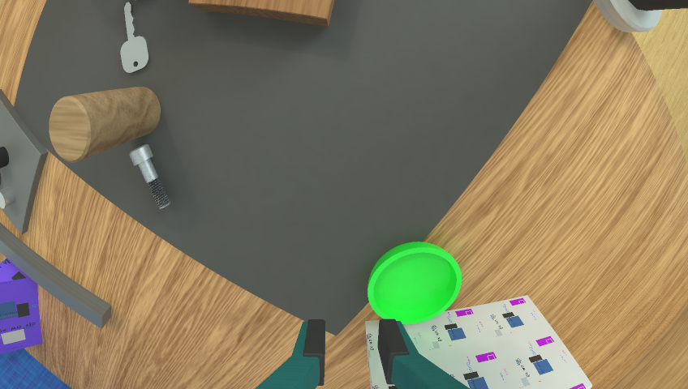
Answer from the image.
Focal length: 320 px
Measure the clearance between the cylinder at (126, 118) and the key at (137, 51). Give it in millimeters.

11 mm

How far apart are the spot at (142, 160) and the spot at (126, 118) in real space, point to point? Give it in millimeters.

42 mm

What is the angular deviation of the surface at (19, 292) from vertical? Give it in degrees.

32°

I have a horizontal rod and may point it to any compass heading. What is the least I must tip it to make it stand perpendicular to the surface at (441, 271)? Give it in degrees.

90°

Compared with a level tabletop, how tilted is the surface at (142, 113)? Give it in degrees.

90°

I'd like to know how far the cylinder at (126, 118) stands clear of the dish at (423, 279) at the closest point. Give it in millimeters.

179 mm

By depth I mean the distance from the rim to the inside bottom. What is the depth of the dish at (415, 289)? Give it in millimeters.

10 mm

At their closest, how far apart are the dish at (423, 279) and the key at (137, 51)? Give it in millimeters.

209 mm

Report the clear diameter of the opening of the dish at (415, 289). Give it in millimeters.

62 mm

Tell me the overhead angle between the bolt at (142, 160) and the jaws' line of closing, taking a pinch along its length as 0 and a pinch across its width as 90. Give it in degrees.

69°

